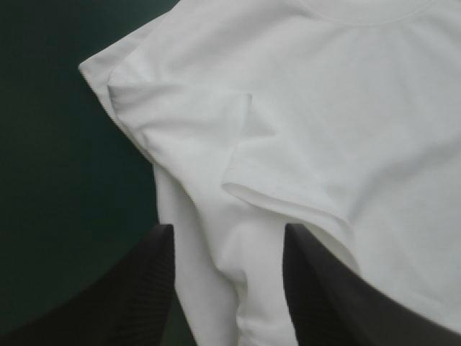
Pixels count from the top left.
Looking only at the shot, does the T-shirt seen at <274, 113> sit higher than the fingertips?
yes

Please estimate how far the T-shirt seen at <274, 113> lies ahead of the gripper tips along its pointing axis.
around 16.3cm

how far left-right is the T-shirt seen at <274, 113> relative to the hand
3.6cm to the right

